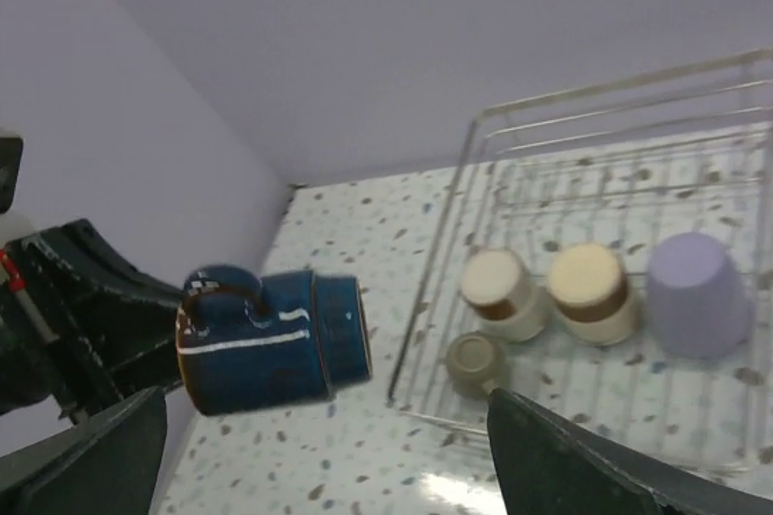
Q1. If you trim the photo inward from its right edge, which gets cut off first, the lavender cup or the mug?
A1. the lavender cup

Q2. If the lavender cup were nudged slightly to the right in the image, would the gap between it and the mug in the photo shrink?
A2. no

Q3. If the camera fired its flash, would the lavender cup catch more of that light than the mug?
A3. no

